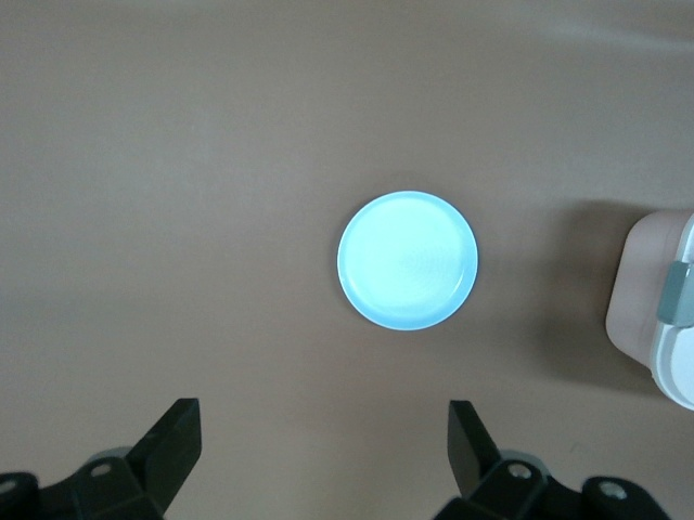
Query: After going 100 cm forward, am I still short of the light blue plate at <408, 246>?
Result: Nope.
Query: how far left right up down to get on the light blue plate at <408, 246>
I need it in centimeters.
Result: Right 8.8 cm and up 5.1 cm.
